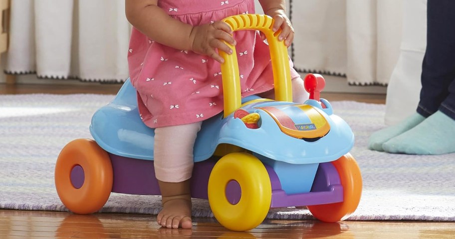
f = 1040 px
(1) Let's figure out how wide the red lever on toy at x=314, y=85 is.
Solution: 0.04 m.
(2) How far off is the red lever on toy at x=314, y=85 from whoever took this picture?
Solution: 1.77 m.
